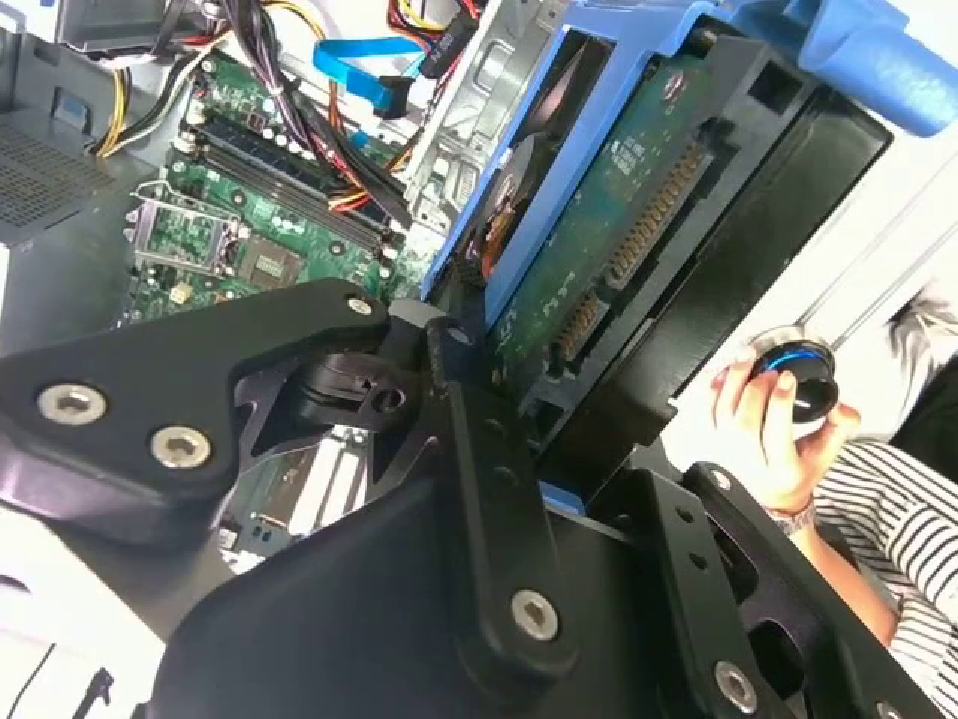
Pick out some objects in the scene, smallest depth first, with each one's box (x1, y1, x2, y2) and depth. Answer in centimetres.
- green motherboard: [491, 57, 710, 380], 9.8 cm
- green motherboard: [127, 55, 437, 322], 43.5 cm
- metal wristwatch: [768, 497, 816, 536], 49.8 cm

